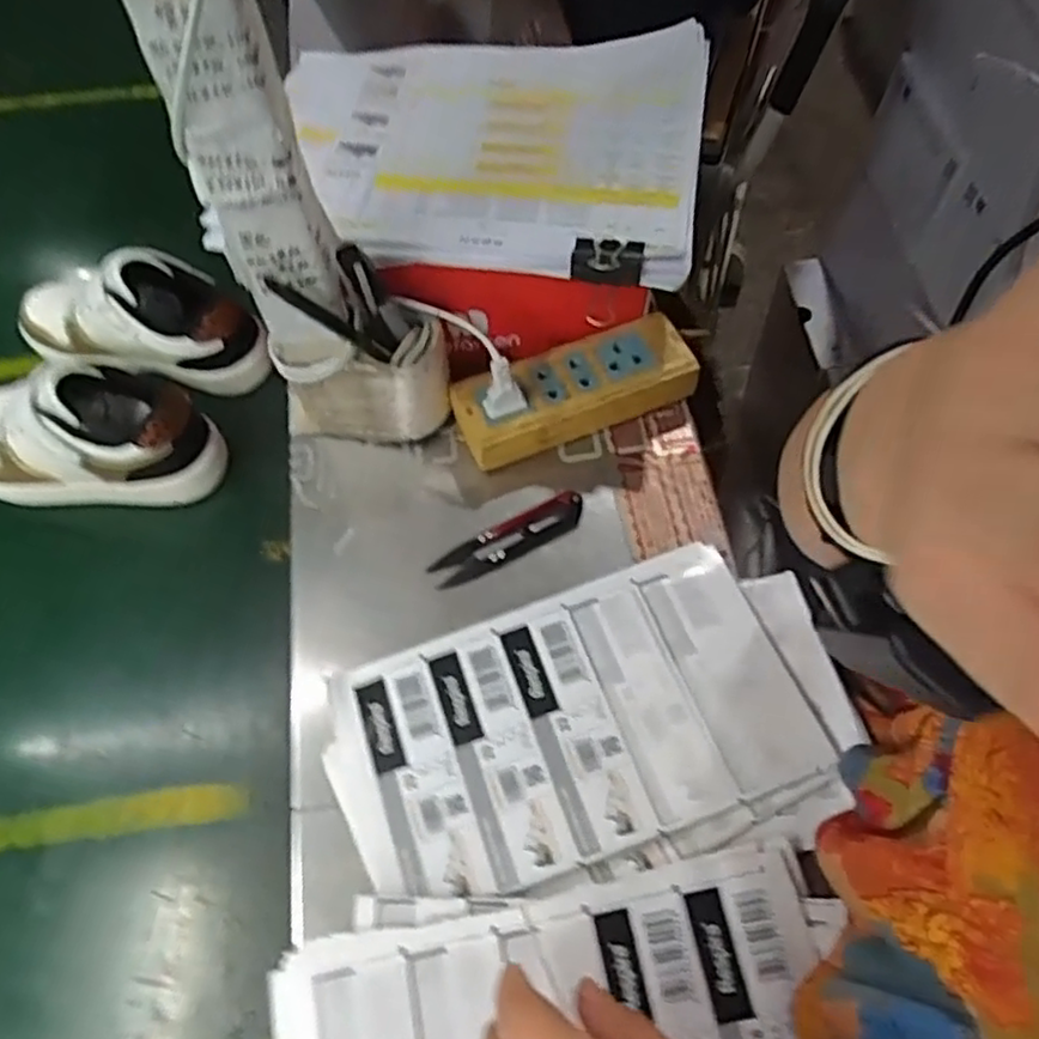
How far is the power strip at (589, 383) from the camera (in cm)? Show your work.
Edge pixels: (459, 433), (692, 351)
Actual size: about 16.3 cm
Size in pixels = sqrt((692 - 459)^2 + (433 - 351)^2) = 247 px
Focal length: about 800 px
Depth = focal length * actual size / size in pixels = 800 * 16.3 / 247 = 52.8 cm
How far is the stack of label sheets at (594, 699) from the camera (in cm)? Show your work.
Edge pixels: (348, 831), (826, 654)
Actual size: about 27.1 cm
Size in pixels = sqrt((826 - 348)^2 + (831 - 654)^2) = 510 px
Depth = focal length * actual size / size in pixels = 800 * 27.1 / 510 = 42.5 cm
